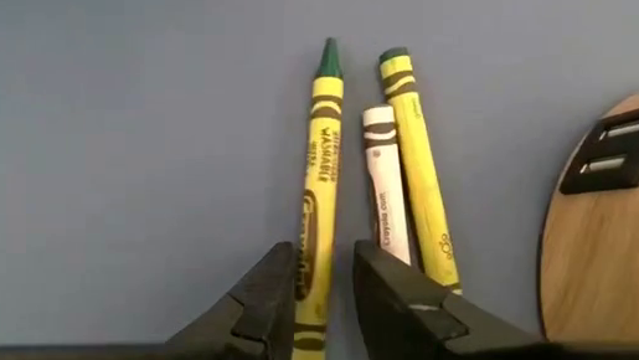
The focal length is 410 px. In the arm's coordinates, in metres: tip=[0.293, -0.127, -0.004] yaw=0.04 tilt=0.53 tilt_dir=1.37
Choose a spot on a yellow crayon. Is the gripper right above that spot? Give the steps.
Yellow crayon: at (398, 80)
Going straight down, the gripper lands at: (323, 267)
Error right in the image ≈ 0.020 m
Error up in the image ≈ 0.051 m
Image right, in the arm's axes = (cos(yaw), sin(yaw)) = (cos(0.04), sin(0.04)) = (0.999, 0.040)
Image up, in the arm's axes = (-sin(yaw), cos(yaw)) = (-0.040, 0.999)
Move = error right · image right + error up · image up = 0.020 · (0.999, 0.040) + 0.051 · (-0.040, 0.999) = (0.018, 0.052) m
New position = tip + move = (0.293, -0.127) + (0.018, 0.052) = (0.311, -0.075) m
Length of the move = √(0.018² + 0.052²) = 0.055 m
Lined up (within 0.02 m)? 0.055 ≥ 0.02, so no
